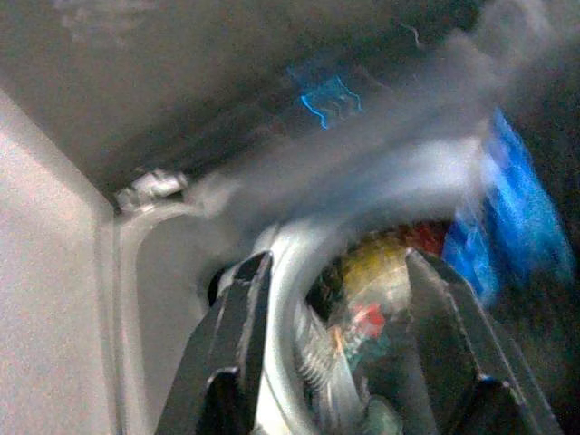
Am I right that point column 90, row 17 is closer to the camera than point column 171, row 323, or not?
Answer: Yes
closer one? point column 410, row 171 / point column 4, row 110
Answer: Point column 4, row 110
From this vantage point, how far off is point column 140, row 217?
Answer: 0.300 m
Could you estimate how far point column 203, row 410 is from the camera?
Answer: 0.061 m
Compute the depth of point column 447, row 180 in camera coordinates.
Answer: 0.408 m
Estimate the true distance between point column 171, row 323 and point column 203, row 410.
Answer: 0.227 m
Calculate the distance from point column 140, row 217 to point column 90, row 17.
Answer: 0.145 m
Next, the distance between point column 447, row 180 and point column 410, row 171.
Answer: 0.043 m
